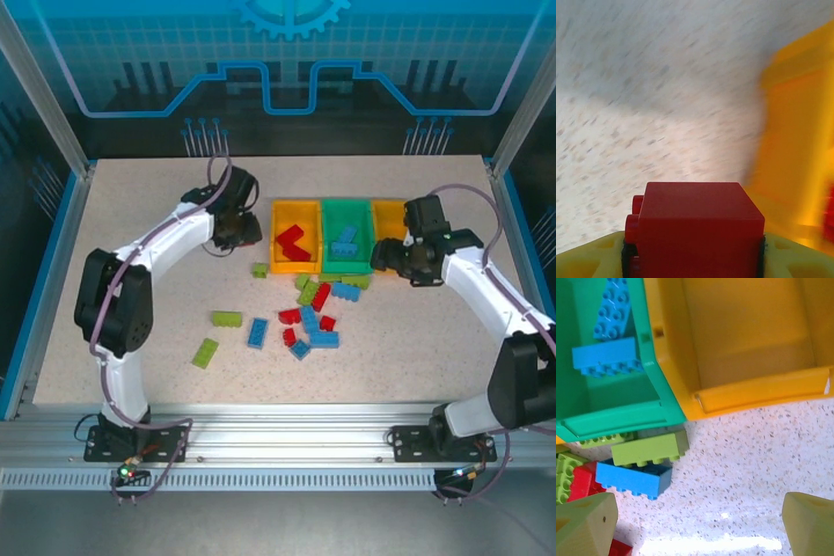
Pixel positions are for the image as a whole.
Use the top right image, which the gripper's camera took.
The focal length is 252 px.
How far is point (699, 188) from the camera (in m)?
0.104
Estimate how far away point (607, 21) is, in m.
0.169
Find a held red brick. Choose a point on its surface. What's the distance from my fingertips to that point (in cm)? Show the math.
Where the fingertips would meet: at (692, 246), depth ≈ 9.3 cm
Held red brick: at (696, 249), depth ≈ 7.9 cm
Ahead = object depth - fingertip depth = 7.9 - 9.3 = -1.4 cm
Right of the fingertips ≈ 0.1 cm
Down from the fingertips ≈ -0.4 cm
Straight-line distance = √(ahead² + right² + down²) = √((-1.4)² + 0.1² + (-0.4)²) = 1.5 cm
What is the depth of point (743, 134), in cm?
19.5
